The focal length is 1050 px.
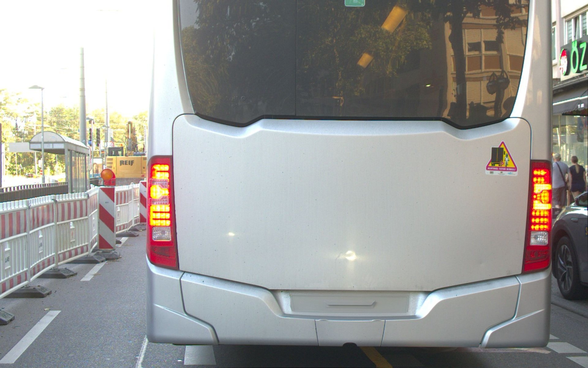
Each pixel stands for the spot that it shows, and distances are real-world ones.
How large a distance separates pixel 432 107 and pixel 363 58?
0.51 metres

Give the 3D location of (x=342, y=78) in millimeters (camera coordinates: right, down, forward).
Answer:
(300, -606, 6274)

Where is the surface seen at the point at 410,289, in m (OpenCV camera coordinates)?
(0.71, 0.65, 6.27)

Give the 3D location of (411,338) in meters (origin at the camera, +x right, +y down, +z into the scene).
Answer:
(0.71, 0.94, 6.29)

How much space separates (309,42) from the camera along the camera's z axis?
20.5ft

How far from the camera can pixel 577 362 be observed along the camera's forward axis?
835cm

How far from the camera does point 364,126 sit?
20.8ft

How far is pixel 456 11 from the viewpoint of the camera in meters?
6.32

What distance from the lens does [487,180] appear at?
6.28 meters

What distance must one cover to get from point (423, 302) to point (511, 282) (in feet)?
1.78

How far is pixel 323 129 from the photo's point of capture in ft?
20.6

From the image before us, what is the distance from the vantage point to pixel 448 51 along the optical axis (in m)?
6.26

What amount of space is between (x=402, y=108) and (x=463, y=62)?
17.8 inches

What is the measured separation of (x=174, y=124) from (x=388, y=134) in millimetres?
1280

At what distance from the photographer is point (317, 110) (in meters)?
6.24

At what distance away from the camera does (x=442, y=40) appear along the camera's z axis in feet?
20.4

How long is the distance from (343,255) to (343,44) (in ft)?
4.11

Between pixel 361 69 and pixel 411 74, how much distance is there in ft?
0.98
